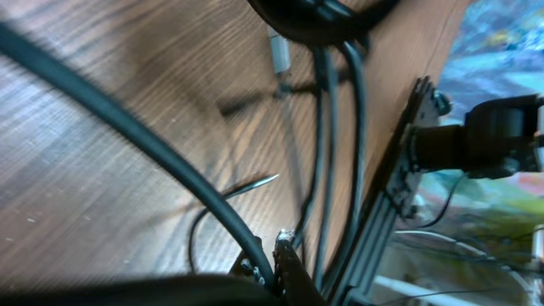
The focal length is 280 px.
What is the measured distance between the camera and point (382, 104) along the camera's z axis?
1.359 ft

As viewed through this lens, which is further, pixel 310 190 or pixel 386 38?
pixel 386 38

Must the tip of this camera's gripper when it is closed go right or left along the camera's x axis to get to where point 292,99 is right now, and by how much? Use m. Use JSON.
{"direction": "right", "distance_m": 0.023}

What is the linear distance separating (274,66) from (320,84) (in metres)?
0.071

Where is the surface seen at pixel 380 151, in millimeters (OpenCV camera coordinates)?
(158, -3, 406)

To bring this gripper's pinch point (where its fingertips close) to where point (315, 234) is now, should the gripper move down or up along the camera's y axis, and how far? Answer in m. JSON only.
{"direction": "down", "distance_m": 0.059}

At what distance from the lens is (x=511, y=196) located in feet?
3.595

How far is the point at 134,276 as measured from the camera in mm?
202

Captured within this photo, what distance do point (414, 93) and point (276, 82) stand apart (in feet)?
0.967

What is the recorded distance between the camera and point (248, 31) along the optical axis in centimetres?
27.4

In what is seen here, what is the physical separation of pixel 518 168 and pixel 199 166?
1.125 ft

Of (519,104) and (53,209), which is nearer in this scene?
(53,209)

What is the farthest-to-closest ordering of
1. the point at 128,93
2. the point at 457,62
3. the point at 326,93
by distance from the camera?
the point at 457,62
the point at 326,93
the point at 128,93

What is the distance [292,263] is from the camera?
2.85 inches

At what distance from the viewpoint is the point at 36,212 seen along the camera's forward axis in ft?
0.559

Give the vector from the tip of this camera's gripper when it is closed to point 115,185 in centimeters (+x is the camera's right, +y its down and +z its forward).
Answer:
(-11.3, -1.1, 10.2)

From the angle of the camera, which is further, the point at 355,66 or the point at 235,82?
the point at 355,66

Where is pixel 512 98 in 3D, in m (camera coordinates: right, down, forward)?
(0.268, -0.062, 0.307)

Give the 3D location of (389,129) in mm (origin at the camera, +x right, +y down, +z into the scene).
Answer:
(180, -37, 424)

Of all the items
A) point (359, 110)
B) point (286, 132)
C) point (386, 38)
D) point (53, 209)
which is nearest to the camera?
point (53, 209)

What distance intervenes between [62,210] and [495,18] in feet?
3.295

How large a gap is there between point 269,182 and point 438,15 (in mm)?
543

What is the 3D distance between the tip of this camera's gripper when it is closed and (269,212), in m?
0.186

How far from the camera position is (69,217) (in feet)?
0.592

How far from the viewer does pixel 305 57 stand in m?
0.322

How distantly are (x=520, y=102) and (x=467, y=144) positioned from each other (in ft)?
0.216

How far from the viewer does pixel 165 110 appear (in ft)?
0.727
